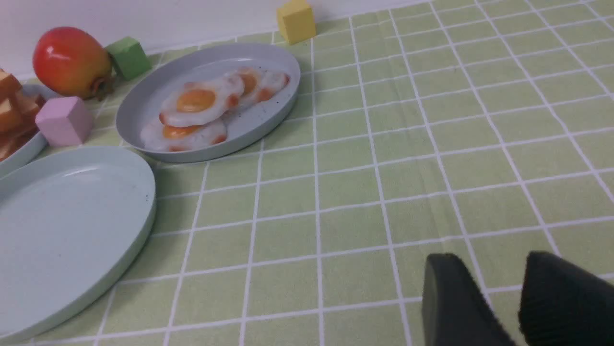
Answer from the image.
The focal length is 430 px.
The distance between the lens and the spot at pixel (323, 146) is 36.5 centimetres.
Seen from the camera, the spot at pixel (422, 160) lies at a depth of 33.1 centimetres.
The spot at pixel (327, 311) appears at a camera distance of 25.7 centimetres.
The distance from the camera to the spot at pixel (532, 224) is 27.2 centimetres.
